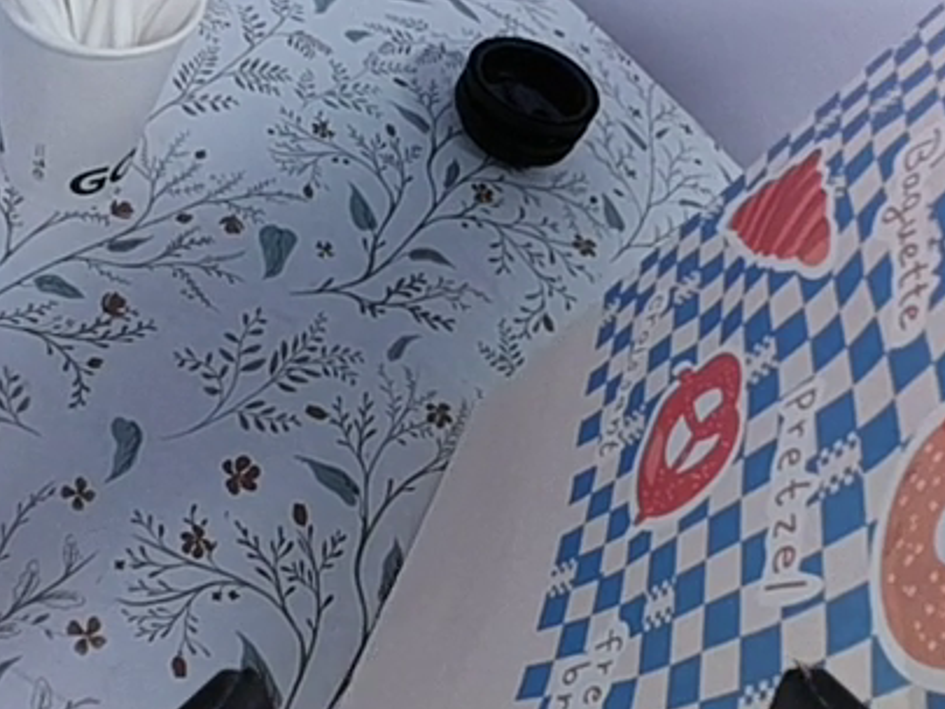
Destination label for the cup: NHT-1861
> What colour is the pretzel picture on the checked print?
Red
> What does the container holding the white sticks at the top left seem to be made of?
It seems to be made of paper.
> How wide should I open the fingers to get around the loose black lid near (528,99)?
8.8 centimetres.
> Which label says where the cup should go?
NHT-1861
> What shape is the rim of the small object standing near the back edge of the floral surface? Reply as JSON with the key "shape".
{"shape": "round"}
